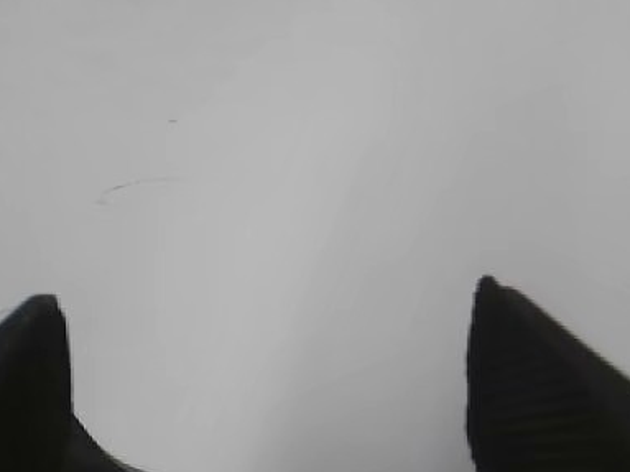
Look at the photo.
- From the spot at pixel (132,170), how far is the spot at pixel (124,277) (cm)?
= 5.7
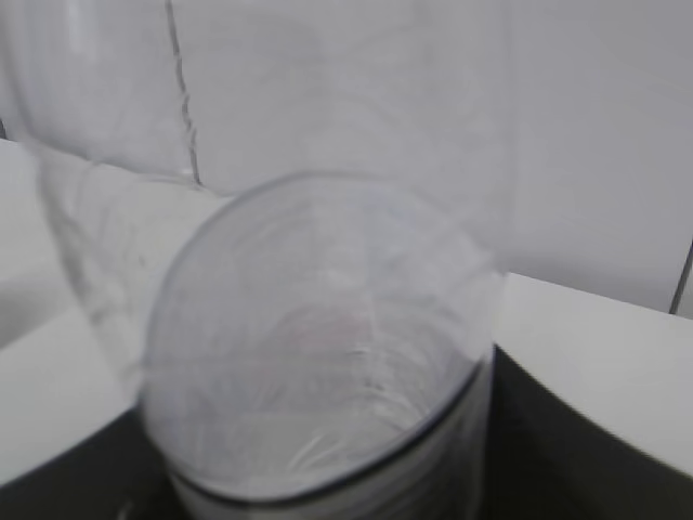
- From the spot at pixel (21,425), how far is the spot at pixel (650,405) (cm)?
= 32.5
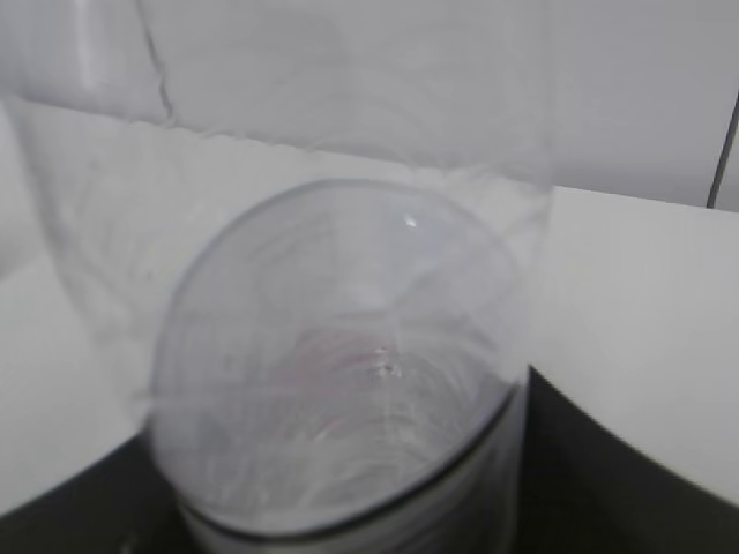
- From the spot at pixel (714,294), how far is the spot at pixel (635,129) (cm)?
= 11.0
